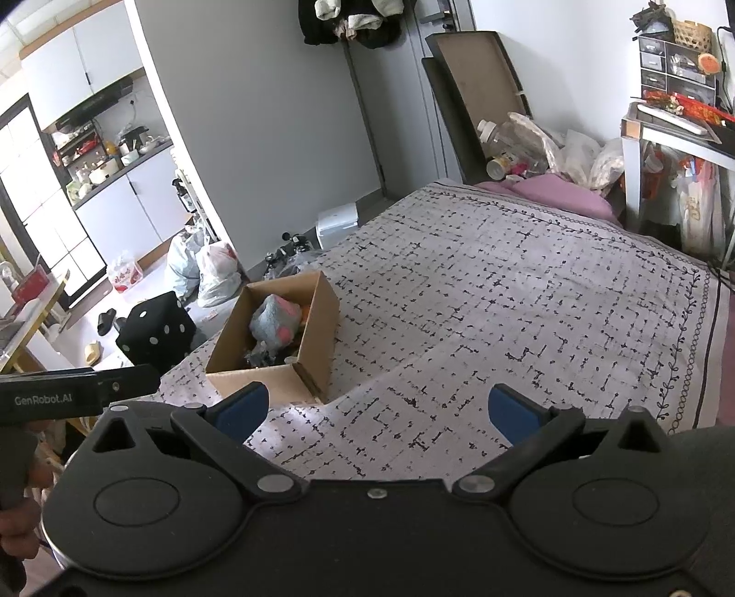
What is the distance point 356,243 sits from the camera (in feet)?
2.427

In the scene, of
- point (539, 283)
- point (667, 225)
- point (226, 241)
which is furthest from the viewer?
point (226, 241)

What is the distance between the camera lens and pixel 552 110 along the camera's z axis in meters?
0.907

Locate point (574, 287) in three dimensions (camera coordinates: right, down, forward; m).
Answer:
(0.311, -0.024, 0.479)

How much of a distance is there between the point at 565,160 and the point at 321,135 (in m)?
1.202

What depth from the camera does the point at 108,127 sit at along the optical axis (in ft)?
6.032

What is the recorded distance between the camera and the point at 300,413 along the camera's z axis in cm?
46.0

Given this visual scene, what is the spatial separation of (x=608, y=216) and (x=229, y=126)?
1423mm

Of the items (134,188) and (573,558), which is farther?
(134,188)

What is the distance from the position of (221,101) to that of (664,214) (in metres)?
1.718

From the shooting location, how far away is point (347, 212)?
1.598m

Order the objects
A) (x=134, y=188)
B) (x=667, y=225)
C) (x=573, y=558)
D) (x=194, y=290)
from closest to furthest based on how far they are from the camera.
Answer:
(x=573, y=558)
(x=667, y=225)
(x=194, y=290)
(x=134, y=188)

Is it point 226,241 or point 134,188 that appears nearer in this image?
point 226,241

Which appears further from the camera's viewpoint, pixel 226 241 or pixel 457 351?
pixel 226 241

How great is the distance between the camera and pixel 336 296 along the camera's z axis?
627 mm

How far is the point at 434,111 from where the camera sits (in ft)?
4.273

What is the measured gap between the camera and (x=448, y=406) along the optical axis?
401 millimetres

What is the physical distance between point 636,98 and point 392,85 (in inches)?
44.03

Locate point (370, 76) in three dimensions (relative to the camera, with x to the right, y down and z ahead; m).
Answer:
(-0.034, -1.105, 1.416)

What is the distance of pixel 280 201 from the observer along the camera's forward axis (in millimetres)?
1550

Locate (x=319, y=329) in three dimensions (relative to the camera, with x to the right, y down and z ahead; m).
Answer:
(-0.082, 0.038, 0.479)

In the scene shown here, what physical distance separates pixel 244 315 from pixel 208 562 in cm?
55.3

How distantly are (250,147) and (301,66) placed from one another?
18.30 inches
